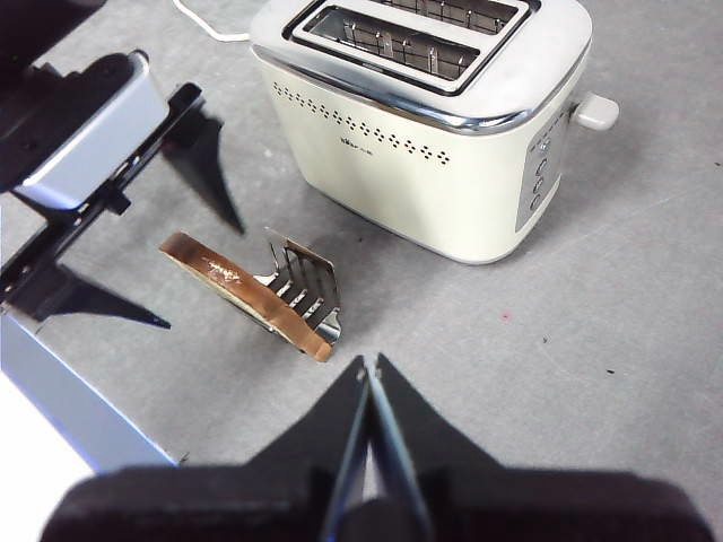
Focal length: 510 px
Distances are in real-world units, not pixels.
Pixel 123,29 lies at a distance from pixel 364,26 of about 55.3 cm.
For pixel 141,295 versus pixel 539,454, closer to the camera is pixel 539,454.
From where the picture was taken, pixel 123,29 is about 77.6 cm away.
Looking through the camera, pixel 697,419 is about 37.5 cm away.
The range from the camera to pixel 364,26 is 40.2 cm.
